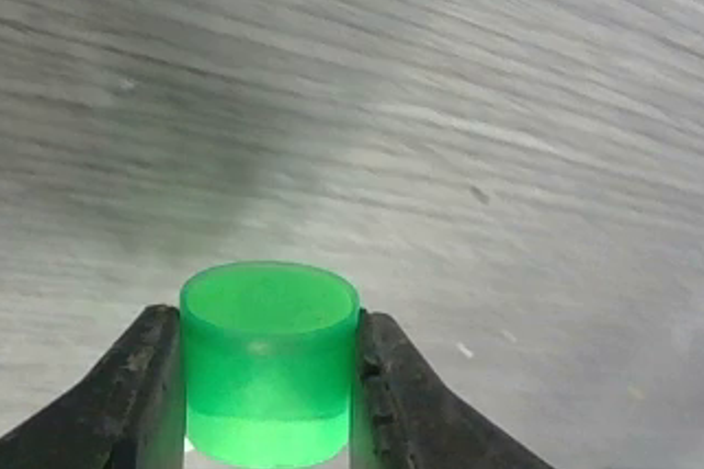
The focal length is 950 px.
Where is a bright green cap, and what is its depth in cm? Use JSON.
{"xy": [266, 314], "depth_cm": 13.4}
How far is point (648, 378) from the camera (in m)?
0.27
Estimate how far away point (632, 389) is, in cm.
27.1
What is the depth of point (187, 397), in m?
0.14
